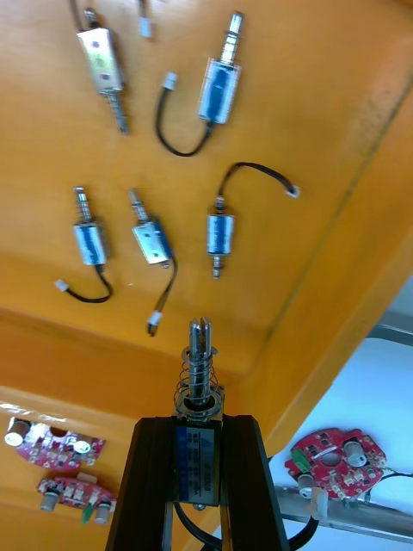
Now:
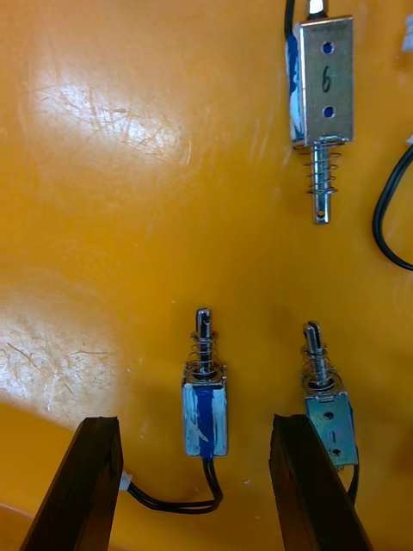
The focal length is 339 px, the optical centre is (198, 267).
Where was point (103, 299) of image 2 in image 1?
[30, 187]
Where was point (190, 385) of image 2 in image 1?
[78, 226]
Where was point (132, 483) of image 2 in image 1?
[69, 288]
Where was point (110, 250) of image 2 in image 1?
[26, 159]
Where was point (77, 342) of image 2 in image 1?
[22, 212]
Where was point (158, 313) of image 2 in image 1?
[60, 192]
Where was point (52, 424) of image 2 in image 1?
[21, 260]
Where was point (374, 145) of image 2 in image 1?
[148, 88]
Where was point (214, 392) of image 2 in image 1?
[91, 229]
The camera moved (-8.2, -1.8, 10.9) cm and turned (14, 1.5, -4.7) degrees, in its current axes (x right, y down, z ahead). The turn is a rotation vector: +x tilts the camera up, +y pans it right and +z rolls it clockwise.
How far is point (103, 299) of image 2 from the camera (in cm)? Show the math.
In image 1: (30, 187)
Lens distortion: small
With the camera's turn undone = (30, 187) rotated by (-14, -1.5, 4.7) degrees = (28, 257)
Parallax in x = 28 - 103 = -75 px
Pixels from centre = 28 - 198 = -170 px
Depth = (focal length * move right - pixels from centre * move ahead) / parallax = (339 * (-8.2) - (-170) * 10.9) / (-75) = (-2779.8 - (-1853)) / (-75) = -926.8 / (-75) = 12.4 cm
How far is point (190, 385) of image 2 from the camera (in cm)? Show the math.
In image 1: (78, 226)
Lens distortion: small
With the camera's turn undone = (78, 226) rotated by (-14, -1.5, 4.7) degrees = (69, 299)
Parallax in x = 69 - 190 = -121 px
Pixels from centre = 69 - 198 = -129 px
Depth = (focal length * move right - pixels from centre * move ahead) / parallax = (339 * (-8.2) - (-129) * 10.9) / (-121) = (-2779.8 - (-1406.1)) / (-121) = -1373.7 / (-121) = 11.4 cm
